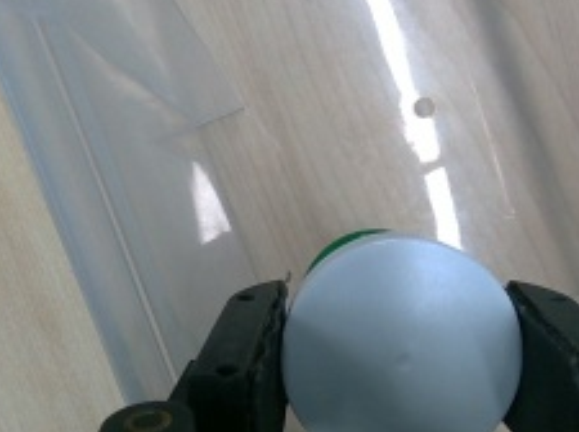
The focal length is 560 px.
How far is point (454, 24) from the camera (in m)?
0.170
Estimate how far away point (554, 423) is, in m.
0.079
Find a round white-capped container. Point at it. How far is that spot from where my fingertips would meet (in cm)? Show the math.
Where the fingertips would meet: pixel (390, 322), depth ≈ 11.2 cm
Round white-capped container: pixel (395, 369), depth ≈ 8.3 cm
Forward = object depth - fingertip depth = 8.3 - 11.2 = -2.9 cm
Right of the fingertips ≈ -0.2 cm
Down from the fingertips ≈ 0.5 cm
Distance = sqrt(forward^2 + right^2 + down^2) = sqrt((-2.9)^2 + (-0.2)^2 + 0.5^2) = 2.9 cm
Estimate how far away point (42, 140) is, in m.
0.170
